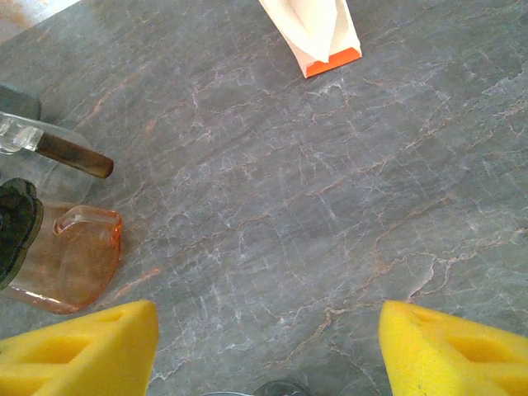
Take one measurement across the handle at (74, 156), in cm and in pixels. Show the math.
Physical size ~ 2.0 cm
Edge pixels: (71, 166), (79, 146)
Apparent size = sqrt((79 - 71)**2 + (166 - 146)**2) = 22 px
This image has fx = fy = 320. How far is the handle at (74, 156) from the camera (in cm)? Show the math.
Distance = focal length * physical size / apparent size = 320 * 2.0 / 22 = 29.1 cm
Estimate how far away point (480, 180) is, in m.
0.215
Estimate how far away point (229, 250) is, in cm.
26.8
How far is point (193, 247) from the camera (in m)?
0.282
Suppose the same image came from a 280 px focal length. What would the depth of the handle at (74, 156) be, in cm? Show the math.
Distance = focal length * physical size / apparent size = 280 * 2.0 / 22 = 25.5 cm
